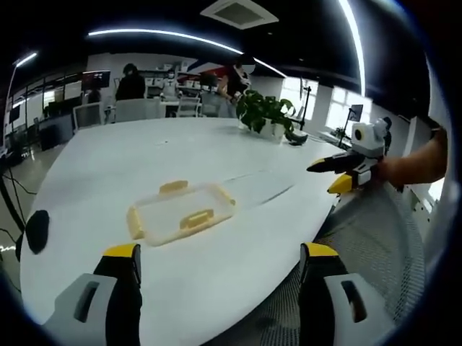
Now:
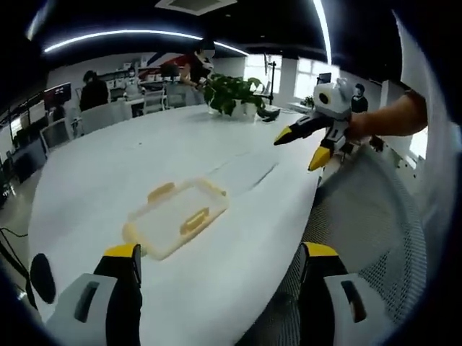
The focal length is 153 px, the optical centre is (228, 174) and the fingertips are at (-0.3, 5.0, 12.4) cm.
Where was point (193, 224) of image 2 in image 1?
[195, 221]
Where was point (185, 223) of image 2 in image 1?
[187, 219]
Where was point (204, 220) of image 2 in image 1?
[207, 220]
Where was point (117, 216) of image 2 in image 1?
[125, 199]
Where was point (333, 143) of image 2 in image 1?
[358, 174]
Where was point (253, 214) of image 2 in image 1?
[258, 227]
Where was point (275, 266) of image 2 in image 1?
[269, 278]
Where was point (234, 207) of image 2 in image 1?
[241, 216]
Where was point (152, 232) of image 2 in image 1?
[154, 220]
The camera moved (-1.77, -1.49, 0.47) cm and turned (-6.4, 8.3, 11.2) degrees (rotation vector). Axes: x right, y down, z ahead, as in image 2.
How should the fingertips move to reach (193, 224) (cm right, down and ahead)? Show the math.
Match in image 1: (195, 221)
Lens distortion: small
With the camera's turn undone = (195, 221) rotated by (6.4, -8.3, -11.2) degrees = (181, 212)
Shift in x = 181 − 193 = -12 px
Pixels from centre = 181 − 228 = -47 px
Depth = (focal length × move right − pixels from centre × move ahead) / shift = (153 × (-1.77) − (-47) × 0.47) / (-12) = (-270.81 − (-22.09)) / (-12) = -248.72 / (-12) = 20.7 cm
Right of the camera ≈ -4.9 cm
Down from the camera ≈ 7.2 cm
From the fingertips = (right, down, depth) − fingertips = (-4.9, 7.2, 20.7) − (-0.3, 5.0, 12.4) = (-4.6, 2.2, 8.3) cm
Between the fingers? no
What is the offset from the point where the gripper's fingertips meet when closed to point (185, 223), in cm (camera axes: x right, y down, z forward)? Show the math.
Match in image 1: (187, 219)
Lens distortion: too large to triangulate
Estimated depth ≈ 20.6 cm
Right of the camera ≈ -6.1 cm
Down from the camera ≈ 7.1 cm
From the fingertips = (right, down, depth) − fingertips = (-6.1, 7.1, 20.6) − (-0.3, 5.0, 12.4) = (-5.8, 2.1, 8.2) cm
Between the fingers? no
